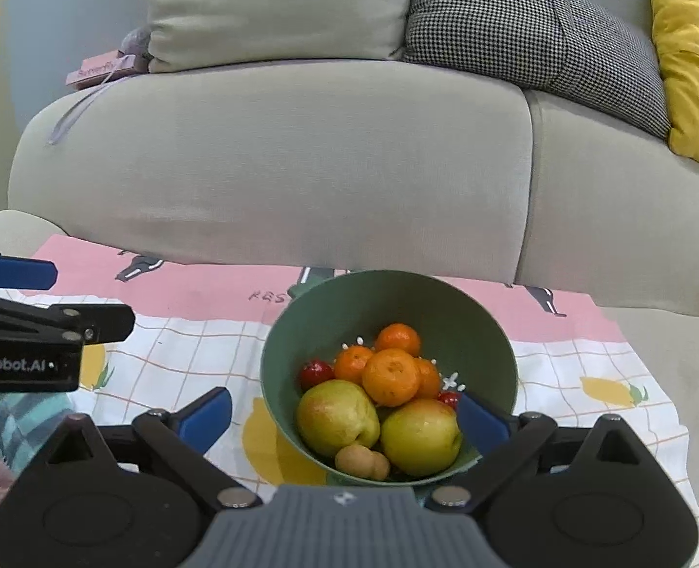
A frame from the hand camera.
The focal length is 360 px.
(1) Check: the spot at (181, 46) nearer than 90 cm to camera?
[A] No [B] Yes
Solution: B
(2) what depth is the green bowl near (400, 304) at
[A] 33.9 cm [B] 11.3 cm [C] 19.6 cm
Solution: A
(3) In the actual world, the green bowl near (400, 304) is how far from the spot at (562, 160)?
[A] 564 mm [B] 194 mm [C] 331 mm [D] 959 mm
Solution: C
